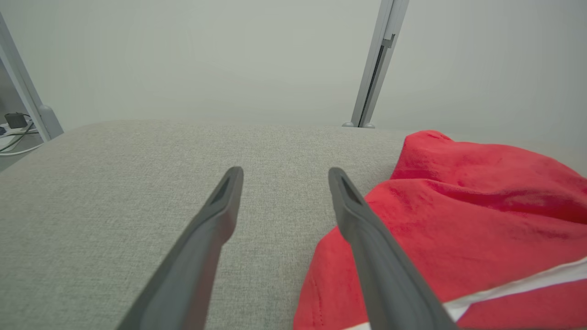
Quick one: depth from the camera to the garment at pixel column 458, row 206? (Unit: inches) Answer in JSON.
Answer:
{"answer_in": 6.4}
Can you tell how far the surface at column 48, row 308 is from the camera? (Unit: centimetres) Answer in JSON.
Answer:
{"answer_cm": 14.1}
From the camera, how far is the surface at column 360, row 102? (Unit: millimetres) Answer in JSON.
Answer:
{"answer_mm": 692}
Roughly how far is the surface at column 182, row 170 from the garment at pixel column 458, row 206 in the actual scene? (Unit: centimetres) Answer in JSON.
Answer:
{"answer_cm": 27.5}
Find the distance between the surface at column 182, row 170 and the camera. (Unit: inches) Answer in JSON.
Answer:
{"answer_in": 10.5}
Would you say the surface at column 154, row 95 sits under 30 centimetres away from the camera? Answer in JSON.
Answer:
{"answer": false}
